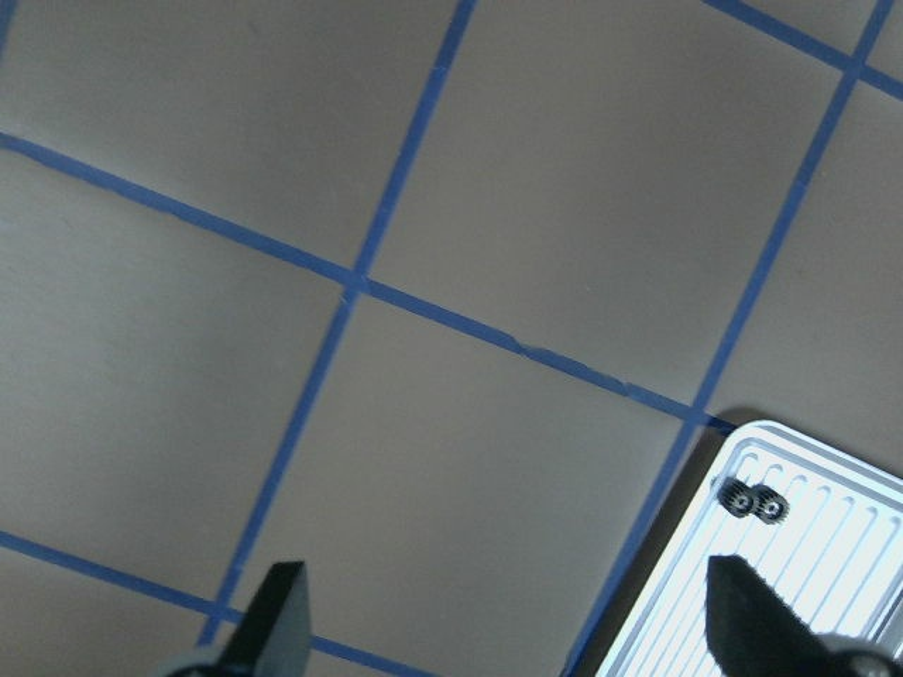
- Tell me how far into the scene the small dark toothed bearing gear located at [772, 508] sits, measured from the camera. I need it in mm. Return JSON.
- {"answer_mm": 440}
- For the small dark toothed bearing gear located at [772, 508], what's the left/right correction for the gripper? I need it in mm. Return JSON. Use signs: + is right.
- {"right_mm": 200}
